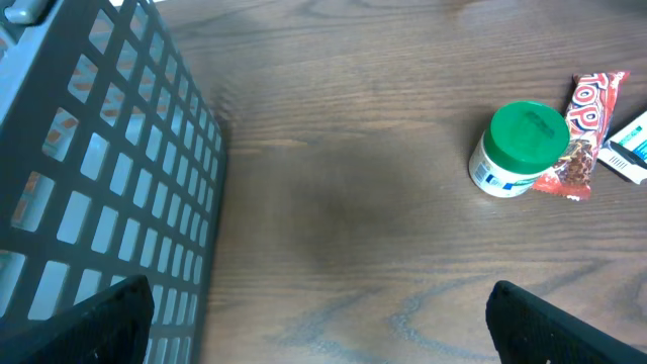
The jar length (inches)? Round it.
4 inches.
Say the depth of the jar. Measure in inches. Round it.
11 inches.
